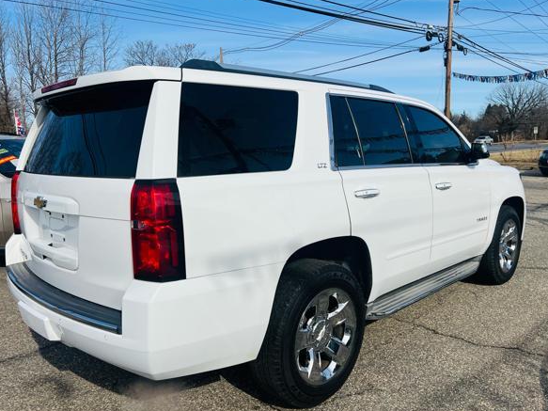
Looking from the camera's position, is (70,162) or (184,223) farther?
(70,162)

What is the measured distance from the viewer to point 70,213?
8.28 ft

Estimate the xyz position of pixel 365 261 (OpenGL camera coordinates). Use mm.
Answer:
(629, -389, -3250)

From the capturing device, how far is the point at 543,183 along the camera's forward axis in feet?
53.7

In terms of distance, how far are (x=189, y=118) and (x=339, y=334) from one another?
166 cm

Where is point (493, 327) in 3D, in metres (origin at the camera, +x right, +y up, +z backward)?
(1.88, -1.04, -3.99)

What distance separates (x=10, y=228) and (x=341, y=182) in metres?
4.30

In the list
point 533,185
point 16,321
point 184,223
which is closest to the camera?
point 184,223

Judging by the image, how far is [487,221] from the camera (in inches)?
181

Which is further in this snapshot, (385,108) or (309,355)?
(385,108)

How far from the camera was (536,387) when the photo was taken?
303cm

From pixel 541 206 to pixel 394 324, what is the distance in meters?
9.02

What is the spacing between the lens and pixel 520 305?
4.52 meters

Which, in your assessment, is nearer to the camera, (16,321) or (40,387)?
(40,387)

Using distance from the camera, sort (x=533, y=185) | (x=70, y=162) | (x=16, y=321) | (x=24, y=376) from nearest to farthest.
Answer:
(x=70, y=162) → (x=24, y=376) → (x=16, y=321) → (x=533, y=185)

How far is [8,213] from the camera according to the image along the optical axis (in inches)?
217

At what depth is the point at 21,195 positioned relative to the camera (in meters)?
3.19

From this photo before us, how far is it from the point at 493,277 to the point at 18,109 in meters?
32.0

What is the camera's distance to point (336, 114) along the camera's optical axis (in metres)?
3.18

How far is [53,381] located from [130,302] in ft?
4.98

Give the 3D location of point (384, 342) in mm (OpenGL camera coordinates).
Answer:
(874, -1081, -3699)

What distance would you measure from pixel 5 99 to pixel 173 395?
33.3 metres

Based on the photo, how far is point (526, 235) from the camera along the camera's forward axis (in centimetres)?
784
